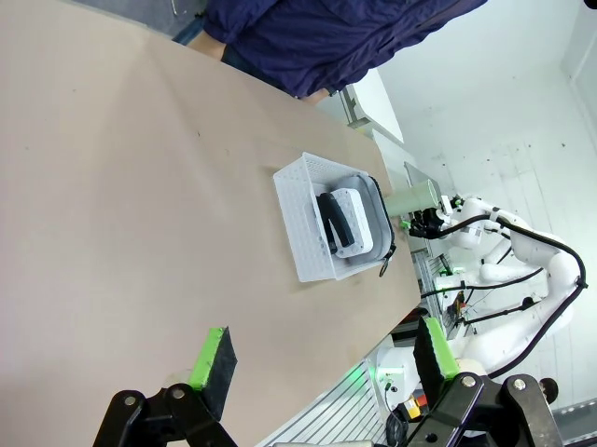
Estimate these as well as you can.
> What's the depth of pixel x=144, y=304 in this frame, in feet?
1.1 ft.
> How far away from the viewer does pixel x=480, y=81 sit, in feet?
9.0 ft.
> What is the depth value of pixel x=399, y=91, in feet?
9.8 ft.
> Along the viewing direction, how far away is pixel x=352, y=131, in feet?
3.3 ft.
